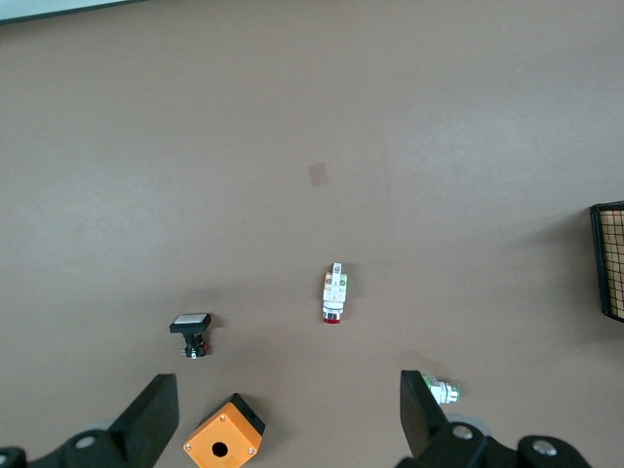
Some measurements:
depth of the spot at pixel x=280, y=151
[A] 27.2 cm [B] 53.6 cm [C] 13.8 cm
[B]
camera to the spot at pixel x=330, y=353 distance pls
[A] 12.5 cm [B] 26.2 cm [C] 55.0 cm [D] 115.6 cm
[C]
How far off is the red button at pixel x=331, y=295 from whoever took this picture?
[A] 31.3 cm [B] 19.1 cm [C] 51.1 cm [D] 11.7 cm
[C]
Give me the depth of the spot at pixel x=374, y=194.
[A] 90.9 cm [B] 53.3 cm
[B]
Would you say the spot at pixel x=359, y=440 sits under 120 cm away from the camera?
[A] Yes [B] No
[A]
